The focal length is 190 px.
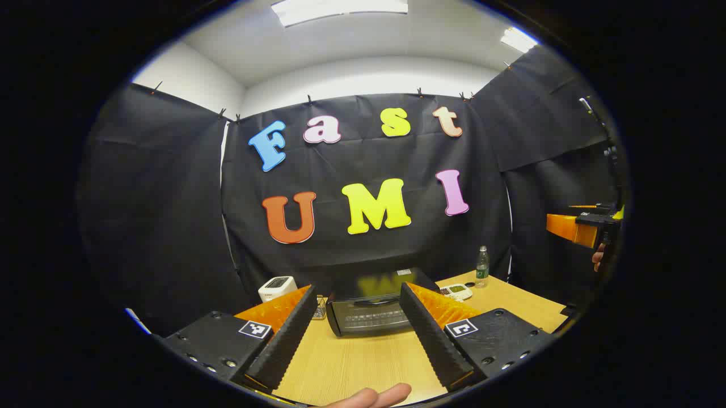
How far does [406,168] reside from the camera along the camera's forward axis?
0.935 metres

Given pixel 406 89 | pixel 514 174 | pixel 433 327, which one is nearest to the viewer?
pixel 433 327

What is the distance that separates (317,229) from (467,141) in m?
1.045

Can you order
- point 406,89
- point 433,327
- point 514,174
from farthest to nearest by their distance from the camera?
1. point 406,89
2. point 514,174
3. point 433,327

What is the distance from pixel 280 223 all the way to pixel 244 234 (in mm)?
227

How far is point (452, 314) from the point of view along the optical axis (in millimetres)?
77

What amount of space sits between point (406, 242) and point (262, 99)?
1.590 metres

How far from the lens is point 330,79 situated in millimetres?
1079

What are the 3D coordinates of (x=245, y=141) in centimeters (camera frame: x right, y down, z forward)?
(-73.3, -46.8, 90.1)

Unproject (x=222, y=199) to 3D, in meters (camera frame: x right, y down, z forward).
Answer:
(-0.790, -0.045, 0.808)

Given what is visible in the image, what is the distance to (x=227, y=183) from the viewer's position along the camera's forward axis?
827 millimetres

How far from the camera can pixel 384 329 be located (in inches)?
15.01

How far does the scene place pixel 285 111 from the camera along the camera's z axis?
945mm

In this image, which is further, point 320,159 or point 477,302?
point 320,159

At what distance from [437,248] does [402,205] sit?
0.323 m

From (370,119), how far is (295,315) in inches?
43.41

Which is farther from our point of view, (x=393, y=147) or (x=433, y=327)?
(x=393, y=147)

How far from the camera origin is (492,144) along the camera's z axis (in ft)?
2.869

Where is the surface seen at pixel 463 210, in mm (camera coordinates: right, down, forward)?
(562, 24, 885)

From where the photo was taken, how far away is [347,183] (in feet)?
3.008

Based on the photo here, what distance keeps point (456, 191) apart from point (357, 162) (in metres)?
0.572

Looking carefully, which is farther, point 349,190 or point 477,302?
point 349,190

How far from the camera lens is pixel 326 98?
0.966 metres
